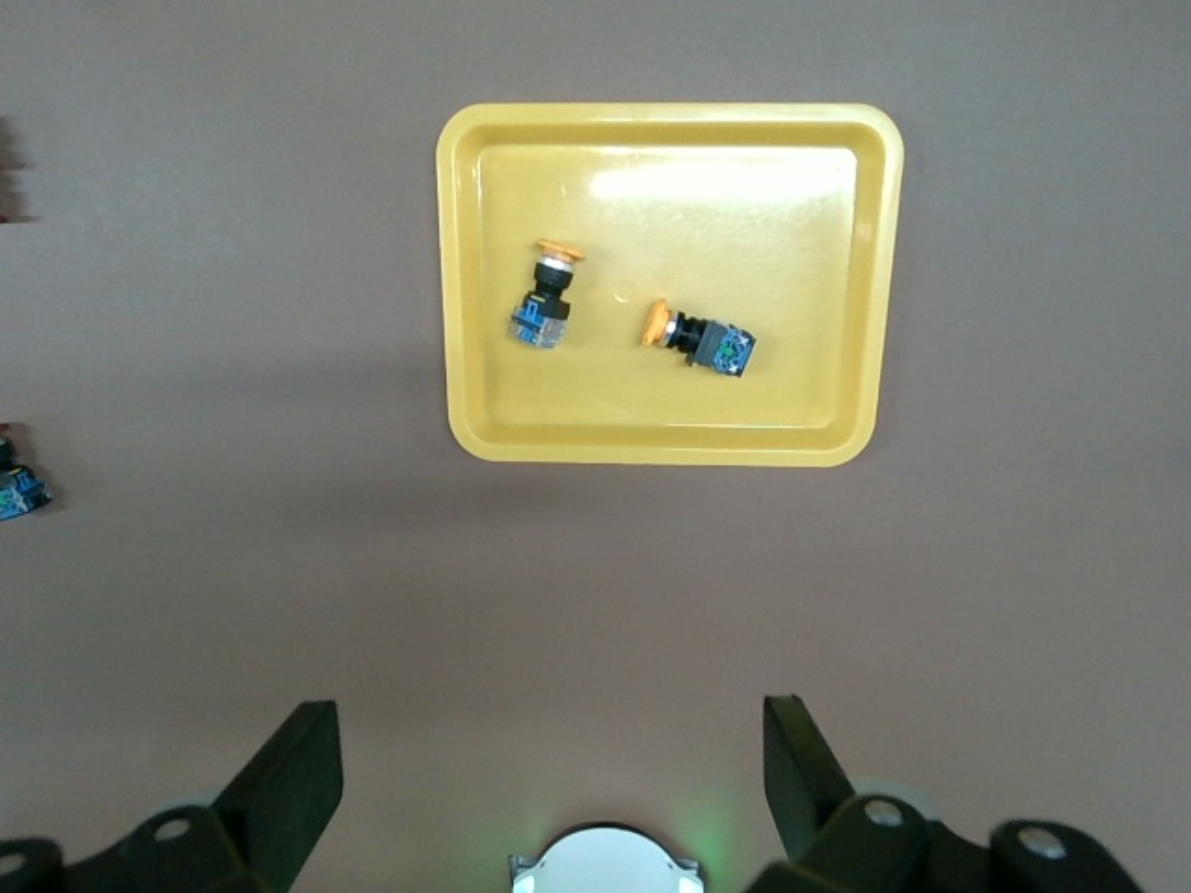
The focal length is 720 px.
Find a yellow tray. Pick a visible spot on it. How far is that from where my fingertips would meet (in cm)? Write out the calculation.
Where the fingertips would meet: pixel (552, 711), depth: about 16.4 cm
Yellow tray: pixel (652, 419), depth: about 58.7 cm
Forward = object depth - fingertip depth = 58.7 - 16.4 = 42.3 cm
Right of the fingertips: about 5.3 cm
Down from the fingertips: about -8.4 cm
Straight-line distance = sqrt(forward^2 + right^2 + down^2) = sqrt(42.3^2 + 5.3^2 + (-8.4)^2) = 43.5 cm
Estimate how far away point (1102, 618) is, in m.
0.608
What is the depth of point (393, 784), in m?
0.690
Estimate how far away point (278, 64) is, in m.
0.528
